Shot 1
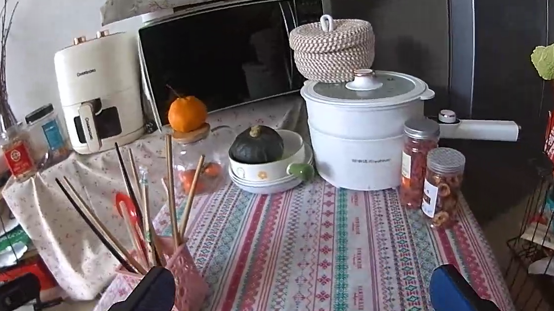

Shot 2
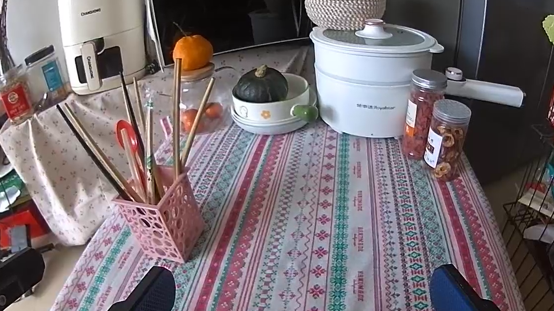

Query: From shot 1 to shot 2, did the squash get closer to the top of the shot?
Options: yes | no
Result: yes
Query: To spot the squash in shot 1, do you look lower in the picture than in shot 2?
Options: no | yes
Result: yes
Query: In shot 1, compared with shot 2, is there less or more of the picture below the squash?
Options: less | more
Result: less
